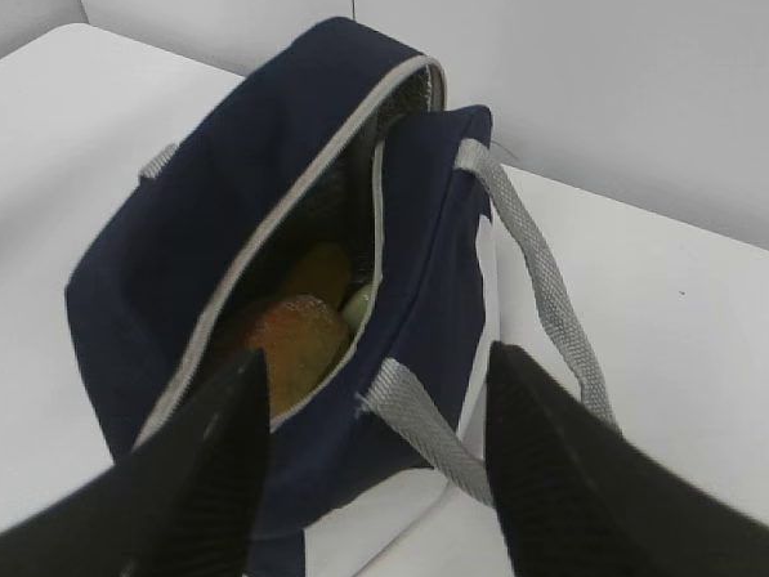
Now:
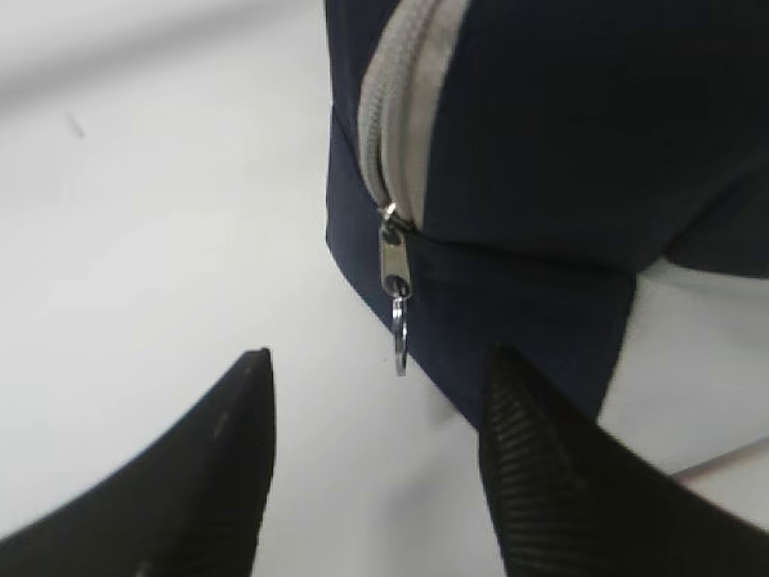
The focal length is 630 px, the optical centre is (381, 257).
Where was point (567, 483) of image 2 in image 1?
on the gripper
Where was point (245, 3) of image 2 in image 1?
[10, 226]
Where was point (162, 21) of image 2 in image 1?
out of view
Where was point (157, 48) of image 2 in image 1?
out of view
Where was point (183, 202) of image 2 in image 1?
[14, 455]
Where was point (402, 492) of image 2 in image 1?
out of view
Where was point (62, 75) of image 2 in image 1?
out of view
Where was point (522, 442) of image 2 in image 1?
on the gripper
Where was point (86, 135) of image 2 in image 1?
out of view
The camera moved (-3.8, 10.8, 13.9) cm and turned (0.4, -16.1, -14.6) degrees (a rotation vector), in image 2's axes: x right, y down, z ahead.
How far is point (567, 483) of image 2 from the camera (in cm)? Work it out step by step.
Same point in image 1: it moves with the camera, so can't triangulate
Depth by eye: about 7.5 cm
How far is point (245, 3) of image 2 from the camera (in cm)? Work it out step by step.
Same point in image 1: (10, 226)
Lens distortion: small
Without the rotation = (10, 226) rotated by (-0.4, 16.1, 14.6) degrees = (234, 172)
Shift in y = 172 - 3 = 169 px
Pixels from centre = 172 - 257 = -85 px
Depth = (focal length * move down - pixels from centre * move ahead) / shift = (630 * 10.8 - (-85) * 13.9) / 169 = (6804 - (-1181.5)) / 169 = 7985.5 / 169 = 47.3 cm
